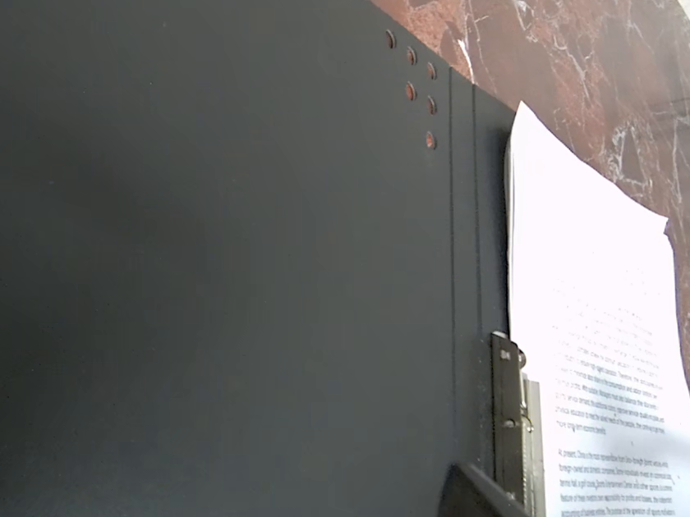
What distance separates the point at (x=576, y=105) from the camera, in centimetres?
Around 38.7 cm

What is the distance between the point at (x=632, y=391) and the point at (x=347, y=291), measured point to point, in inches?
Around 9.5 in

